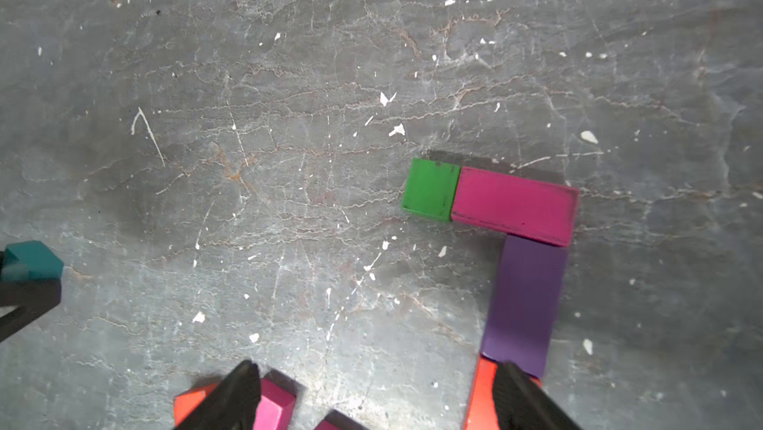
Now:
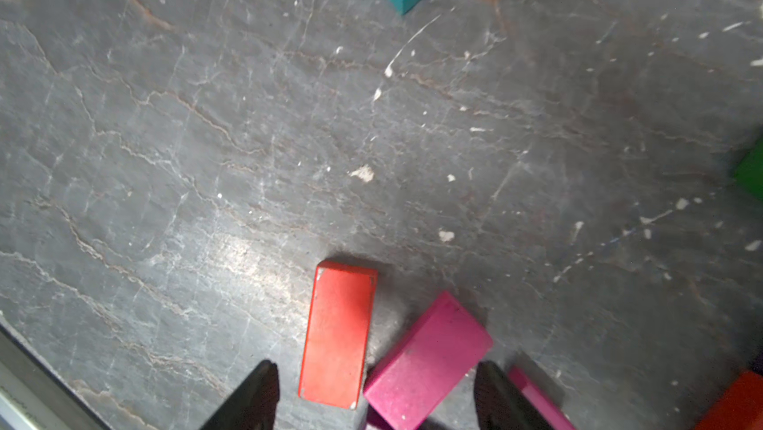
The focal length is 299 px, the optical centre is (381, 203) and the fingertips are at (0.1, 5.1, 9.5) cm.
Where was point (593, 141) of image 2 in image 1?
[318, 231]
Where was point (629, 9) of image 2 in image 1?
[309, 142]
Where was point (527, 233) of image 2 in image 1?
[300, 312]
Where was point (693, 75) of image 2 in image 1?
[358, 161]
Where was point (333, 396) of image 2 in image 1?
out of view
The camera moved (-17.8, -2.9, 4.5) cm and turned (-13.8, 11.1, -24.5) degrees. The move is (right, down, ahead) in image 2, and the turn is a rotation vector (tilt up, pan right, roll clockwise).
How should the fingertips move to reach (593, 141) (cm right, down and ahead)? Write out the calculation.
In image 1: (318, 231)
Lens distortion: small
Without the rotation = (318, 231) rotated by (13.8, -11.1, 24.5) degrees = (263, 116)
Shift in x = 263 − 593 = -330 px
Pixels from centre = 263 − 381 = -118 px
Depth = (focal length × move right − pixels from centre × move ahead) ÷ shift = (299 × (-17.8) − (-118) × 4.5) ÷ (-330) = (-5322.2 − (-531)) ÷ (-330) = -4791.2 ÷ (-330) = 14.5 cm
Right of the camera ≈ 10.4 cm
Down from the camera ≈ -2.8 cm
From the fingertips = (right, down, depth) − fingertips = (10.4, -2.8, 14.5) − (0.1, 5.1, 9.5) = (10.3, -7.9, 5.0) cm
Between the fingers? no
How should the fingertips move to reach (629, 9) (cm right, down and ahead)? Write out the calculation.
In image 1: (309, 142)
Lens distortion: small
Without the rotation = (309, 142) rotated by (13.8, -11.1, 24.5) degrees = (290, 14)
Shift in x = 290 − 629 = -339 px
Pixels from centre = 290 − 381 = -91 px
Depth = (focal length × move right − pixels from centre × move ahead) ÷ shift = (299 × (-17.8) − (-91) × 4.5) ÷ (-339) = (-5322.2 − (-409.5)) ÷ (-339) = -4912.7 ÷ (-339) = 14.5 cm
Right of the camera ≈ 12.1 cm
Down from the camera ≈ -8.8 cm
From the fingertips = (right, down, depth) − fingertips = (12.1, -8.8, 14.5) − (0.1, 5.1, 9.5) = (12.0, -13.9, 5.0) cm
Between the fingers? no
